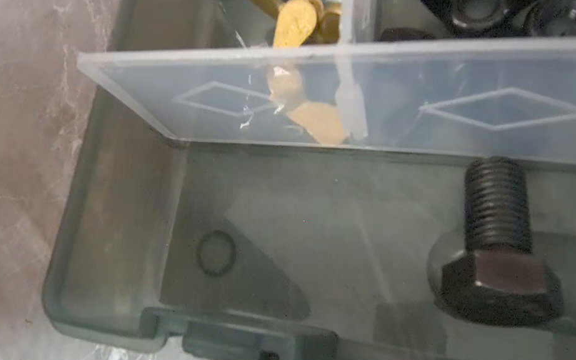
Between the surface at column 49, row 355 and the surface at column 311, row 51, the greater distance from the camera belongs to the surface at column 49, row 355.
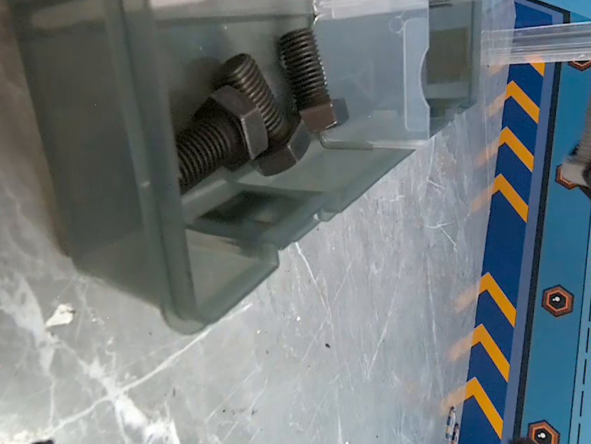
Between the surface at column 222, row 335 and the surface at column 326, row 401, the greater distance from the camera belongs to the surface at column 326, row 401.
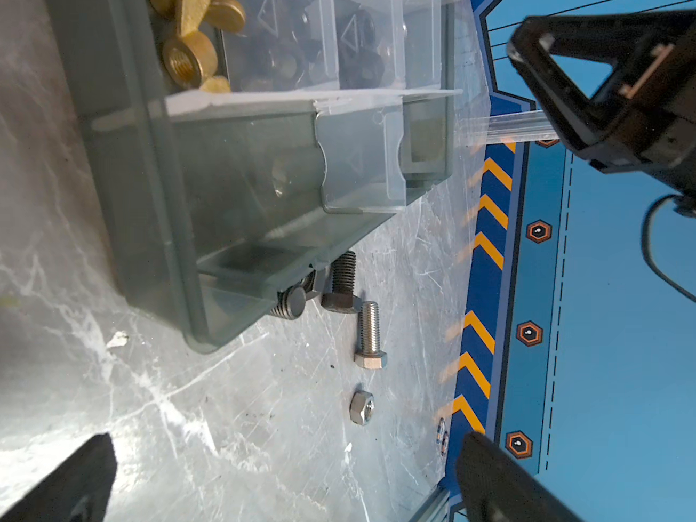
Between the surface at column 639, row 371 and the surface at column 511, row 504, the greater distance from the camera belongs to the surface at column 639, row 371.
